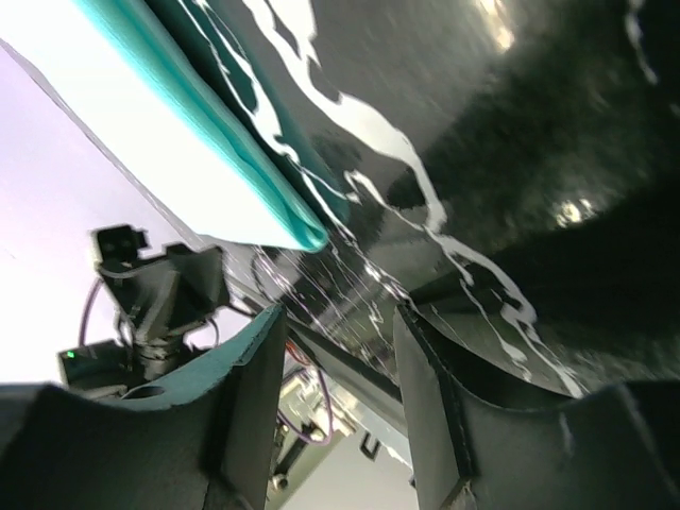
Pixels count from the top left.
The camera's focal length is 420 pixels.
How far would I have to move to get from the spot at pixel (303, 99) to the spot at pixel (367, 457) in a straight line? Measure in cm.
238.6
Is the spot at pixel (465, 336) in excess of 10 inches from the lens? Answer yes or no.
No
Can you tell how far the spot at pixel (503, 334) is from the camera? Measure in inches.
4.3
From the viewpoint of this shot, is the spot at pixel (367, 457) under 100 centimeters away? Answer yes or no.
No
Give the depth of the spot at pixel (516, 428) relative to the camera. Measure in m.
0.046
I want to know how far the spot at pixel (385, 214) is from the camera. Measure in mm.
107
